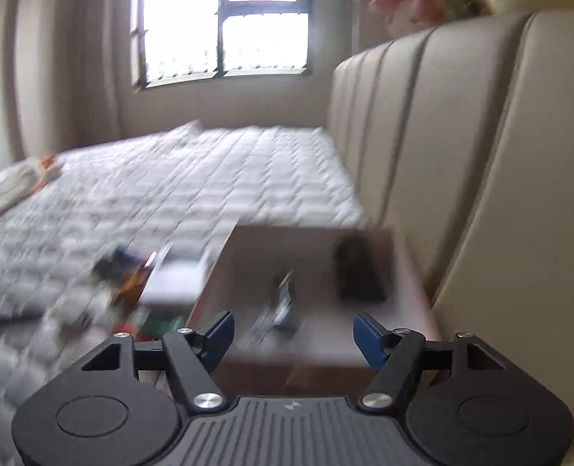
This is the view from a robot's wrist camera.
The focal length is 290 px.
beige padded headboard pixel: [461, 144]
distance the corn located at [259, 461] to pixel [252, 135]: Not found.
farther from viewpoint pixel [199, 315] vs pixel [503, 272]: Pixel [199, 315].
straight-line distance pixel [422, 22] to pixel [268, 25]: 1.41 metres.
